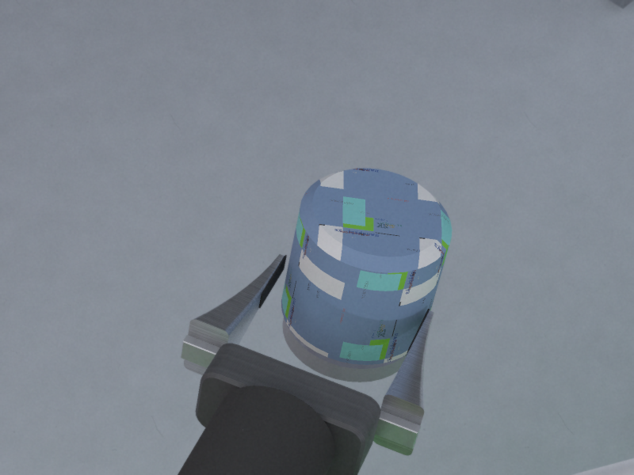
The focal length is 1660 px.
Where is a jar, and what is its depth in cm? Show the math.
Position in the image: (362, 272)
Edges: (289, 260), (435, 290)
Apparent size = √((435 - 289)² + (290 - 260)²) = 149 px
Real size ≈ 8.2 cm
Distance from the camera = focal length × real size / apparent size = 1660 × 8.2 / 149 = 91.4 cm
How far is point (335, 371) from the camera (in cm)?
93.1
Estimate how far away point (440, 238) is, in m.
0.894
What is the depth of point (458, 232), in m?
2.244
